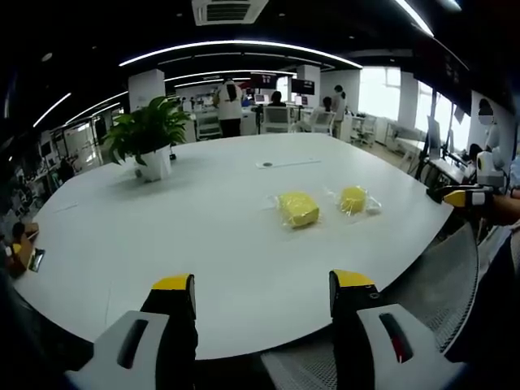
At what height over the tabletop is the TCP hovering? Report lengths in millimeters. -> approx. 162 mm
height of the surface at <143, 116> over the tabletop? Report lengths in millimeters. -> approx. 270 mm
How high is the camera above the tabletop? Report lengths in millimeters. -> approx. 270 mm
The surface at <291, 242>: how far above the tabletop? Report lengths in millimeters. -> approx. 0 mm
